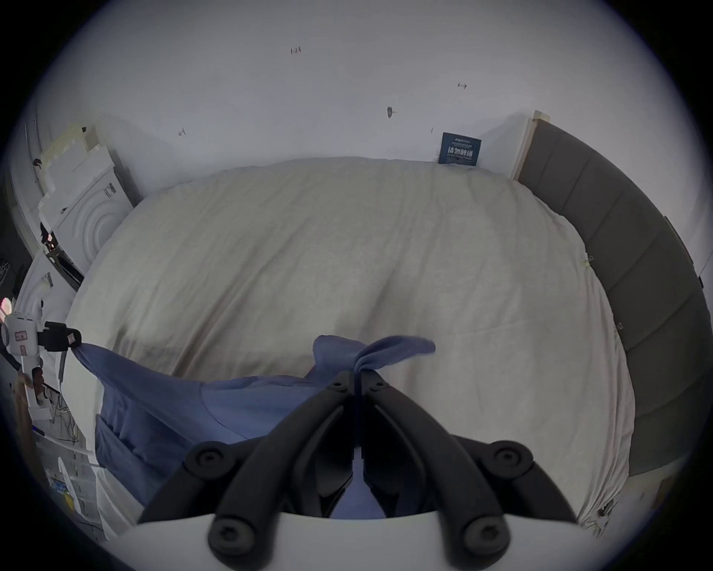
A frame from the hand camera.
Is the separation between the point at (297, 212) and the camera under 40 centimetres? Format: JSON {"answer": false}
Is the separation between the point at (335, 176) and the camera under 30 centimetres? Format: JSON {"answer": false}
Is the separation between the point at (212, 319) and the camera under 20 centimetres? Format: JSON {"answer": false}
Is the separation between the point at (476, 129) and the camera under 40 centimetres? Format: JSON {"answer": false}
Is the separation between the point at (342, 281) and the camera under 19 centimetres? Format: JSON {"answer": false}
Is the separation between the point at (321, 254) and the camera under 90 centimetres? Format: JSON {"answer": true}
